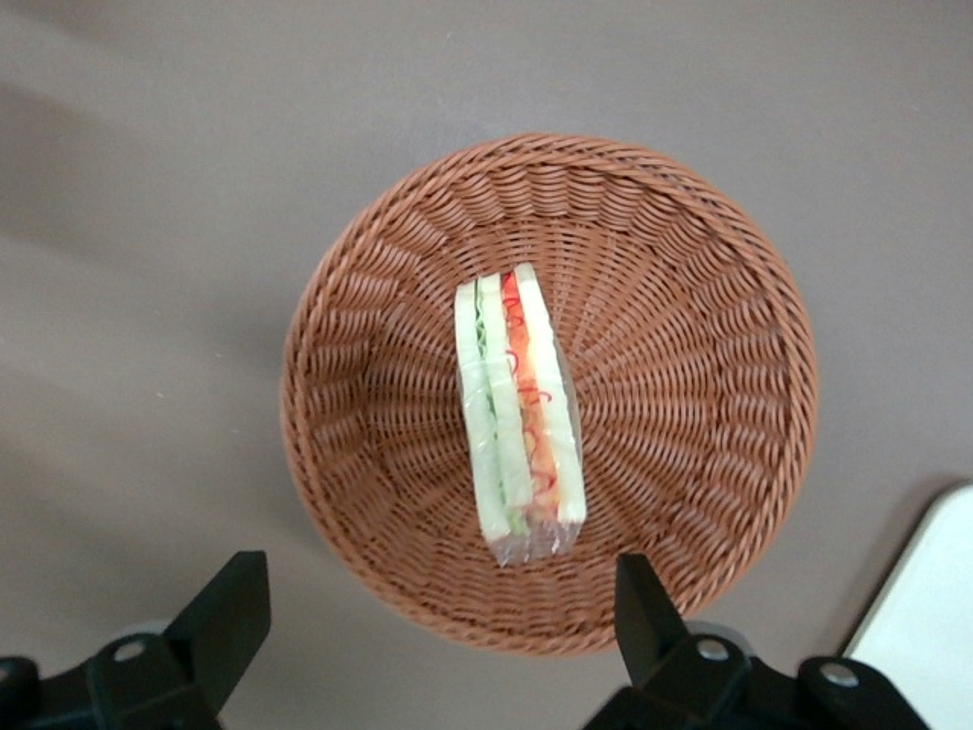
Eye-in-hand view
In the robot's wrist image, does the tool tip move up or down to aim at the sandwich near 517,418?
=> up
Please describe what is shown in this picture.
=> A sandwich in clear wrapping lies in a round woven basket on a grey surface, with black gripper fingers visible at the lower edge and part of a white object at the right.
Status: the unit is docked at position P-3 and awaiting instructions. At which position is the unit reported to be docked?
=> Position P-3
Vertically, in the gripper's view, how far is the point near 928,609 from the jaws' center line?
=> down 0.14 meters
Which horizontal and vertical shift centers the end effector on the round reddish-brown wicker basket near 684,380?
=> right 0.13 meters, up 0.01 meters
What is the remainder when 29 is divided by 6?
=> The remainder is 5
